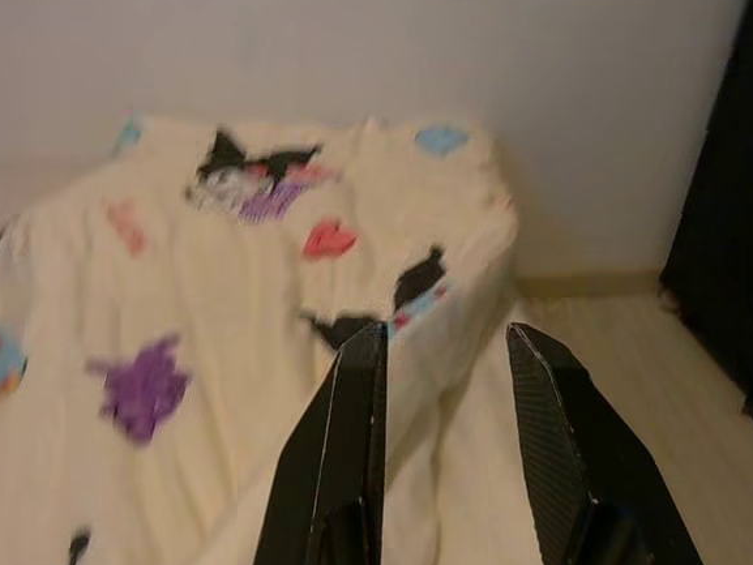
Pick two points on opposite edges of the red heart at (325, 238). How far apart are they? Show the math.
Actual size ≈ 6.1 cm
Edge pixels: (308, 238), (356, 238)
Size in the image = 356 − 308 = 48 px
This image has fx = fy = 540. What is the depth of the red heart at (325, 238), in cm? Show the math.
Depth = focal length × actual size ÷ size in the image = 540 × 6.1 ÷ 48 = 68.6 cm
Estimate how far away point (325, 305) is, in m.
0.56
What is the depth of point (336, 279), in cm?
59.4
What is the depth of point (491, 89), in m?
0.93
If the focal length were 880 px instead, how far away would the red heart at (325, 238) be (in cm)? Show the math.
Depth = focal length × actual size ÷ size in the image = 880 × 6.1 ÷ 48 = 111.8 cm
